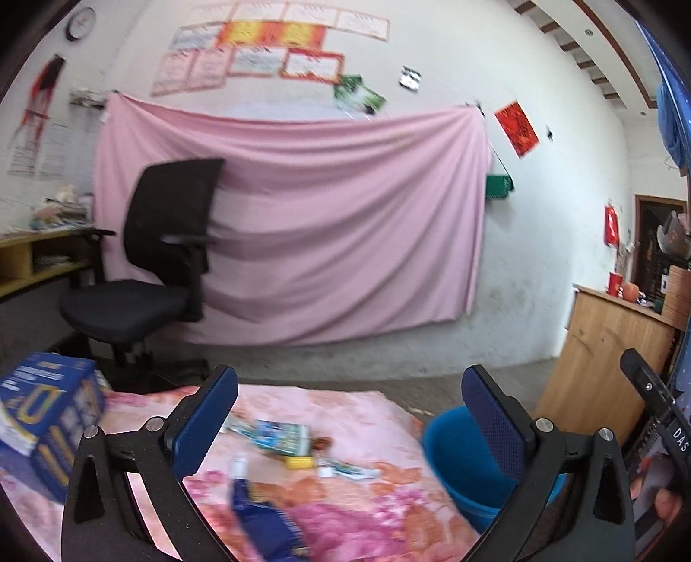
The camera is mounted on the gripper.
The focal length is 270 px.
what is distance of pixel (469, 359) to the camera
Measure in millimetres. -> 1431 mm.
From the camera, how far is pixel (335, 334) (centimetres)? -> 113.4 cm.
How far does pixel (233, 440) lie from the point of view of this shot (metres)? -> 0.264 m.
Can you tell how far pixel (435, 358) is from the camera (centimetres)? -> 136.7 cm.
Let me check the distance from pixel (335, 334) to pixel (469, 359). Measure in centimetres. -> 86.5 cm.
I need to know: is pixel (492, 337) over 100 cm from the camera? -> Yes.
